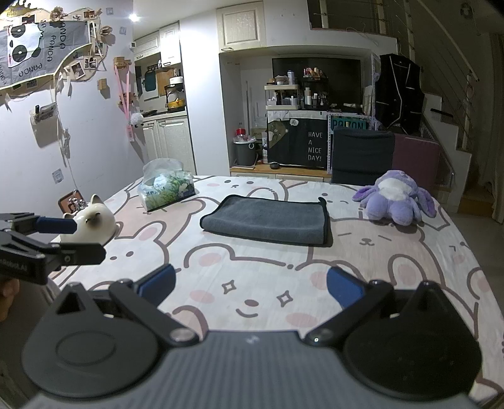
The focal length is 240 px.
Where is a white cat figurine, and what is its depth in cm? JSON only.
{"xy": [95, 220], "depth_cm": 51.2}
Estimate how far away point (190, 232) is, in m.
0.573
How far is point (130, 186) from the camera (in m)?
0.901
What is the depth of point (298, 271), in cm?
43.4
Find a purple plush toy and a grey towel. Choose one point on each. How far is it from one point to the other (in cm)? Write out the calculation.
Purple plush toy: at (394, 192), depth ≈ 54.0 cm
Grey towel: at (247, 217), depth ≈ 59.1 cm
Gap in the image plane ≈ 39.5 cm
Depth gap = 59.1 − 54.0 = 5.1 cm
Total distance = √(gap in the image plane² + depth gap²) = √(39.5² + 5.1²) = 39.8 cm
